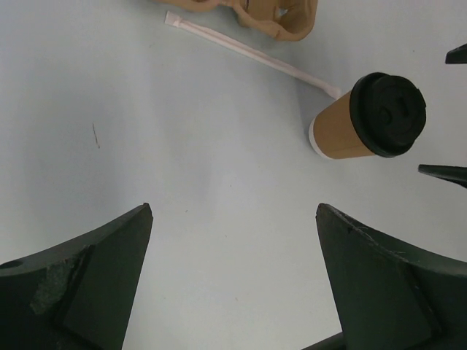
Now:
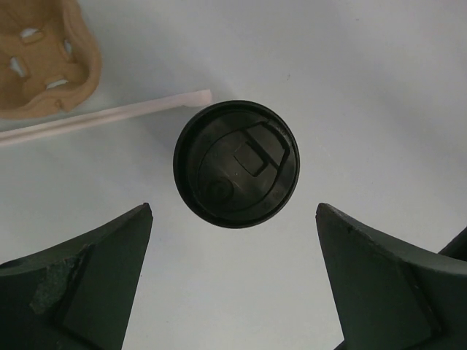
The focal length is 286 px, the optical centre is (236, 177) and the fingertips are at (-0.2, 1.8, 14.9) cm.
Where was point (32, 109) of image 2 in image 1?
[262, 24]
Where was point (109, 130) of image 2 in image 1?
[276, 77]
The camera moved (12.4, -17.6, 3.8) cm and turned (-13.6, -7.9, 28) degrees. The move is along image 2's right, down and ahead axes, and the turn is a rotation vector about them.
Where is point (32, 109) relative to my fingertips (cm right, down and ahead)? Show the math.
In image 1: (262, 24)
Lens distortion: small
Without the rotation = (262, 24) rotated by (13.6, 7.9, -28) degrees = (201, -80)
Parallax in y = -80 − 109 = -189 px
Pixels from centre = -80 − 177 = -257 px
Depth = (focal length × move down − pixels from centre × move ahead) / parallax = (286 × (-17.6) − (-257) × 3.8) / (-189) = (-5033.6 − (-976.6)) / (-189) = -4057 / (-189) = 21.5 cm
Right of the camera ≈ -15.5 cm
Down from the camera ≈ -5.2 cm
Offset = (right, down, depth) − fingertips = (-15.5, -5.2, 21.5) − (-0.2, 1.8, 14.9) = (-15.3, -7.0, 6.6) cm
Would the fingertips close on that exact spot? no
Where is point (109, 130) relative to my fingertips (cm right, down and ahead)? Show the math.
In image 1: (276, 77)
Lens distortion: small
Without the rotation = (276, 77) rotated by (13.6, 7.9, -28) degrees = (246, -27)
Parallax in y = -27 − 130 = -157 px
Pixels from centre = -27 − 177 = -204 px
Depth = (focal length × move down − pixels from centre × move ahead) / parallax = (286 × (-17.6) − (-204) × 3.8) / (-157) = (-5033.6 − (-775.2)) / (-157) = -4258.4 / (-157) = 27.1 cm
Right of the camera = (x − centre x) × depth / focal length = (109 − 236) × 27.1 / 286 = -12.0 cm
Down from the camera = (y − centre y) × depth / focal length = (130 − 177) × 27.1 / 286 = -4.5 cm
Offset = (right, down, depth) − fingertips = (-12.0, -4.5, 27.1) − (-0.2, 1.8, 14.9) = (-11.8, -6.3, 12.2) cm
Would the fingertips close on that exact spot? no
